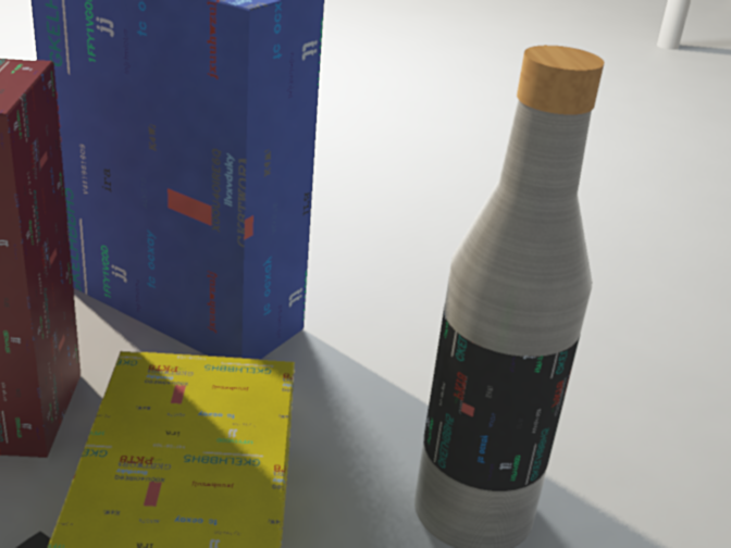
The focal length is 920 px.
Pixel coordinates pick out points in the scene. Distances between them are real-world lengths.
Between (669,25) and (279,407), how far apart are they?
3.207ft

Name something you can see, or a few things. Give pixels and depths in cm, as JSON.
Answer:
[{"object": "bottle", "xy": [512, 318], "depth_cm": 37.1}]

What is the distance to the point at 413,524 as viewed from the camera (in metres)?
0.449

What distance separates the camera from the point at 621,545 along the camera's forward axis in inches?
17.73

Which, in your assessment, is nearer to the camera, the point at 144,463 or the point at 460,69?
the point at 144,463

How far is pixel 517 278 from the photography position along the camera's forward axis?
1.200ft

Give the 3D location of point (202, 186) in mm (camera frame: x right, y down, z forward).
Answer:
(-88, -47, 496)

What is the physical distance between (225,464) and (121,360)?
9.0cm

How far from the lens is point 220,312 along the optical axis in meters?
0.529

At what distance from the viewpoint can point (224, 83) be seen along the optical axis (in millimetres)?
458

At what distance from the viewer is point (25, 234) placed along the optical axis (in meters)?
0.405

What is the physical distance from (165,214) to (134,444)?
16.7 centimetres

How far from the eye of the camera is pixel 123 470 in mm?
381

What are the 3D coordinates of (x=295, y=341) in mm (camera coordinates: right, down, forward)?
(-44, 42, 573)

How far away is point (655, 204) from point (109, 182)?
1.557 feet

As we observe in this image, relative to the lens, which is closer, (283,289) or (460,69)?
(283,289)

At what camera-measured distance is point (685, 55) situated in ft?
3.947
